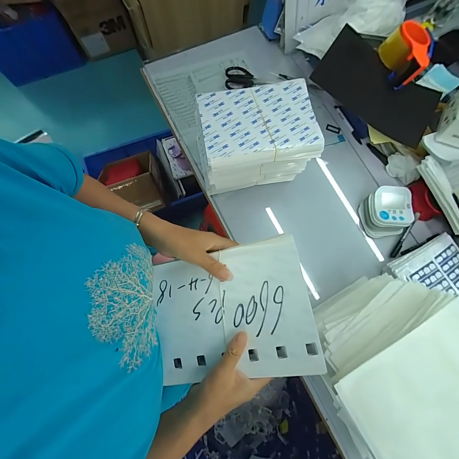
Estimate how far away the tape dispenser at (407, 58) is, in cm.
60.5
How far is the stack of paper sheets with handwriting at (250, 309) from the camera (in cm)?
33.7
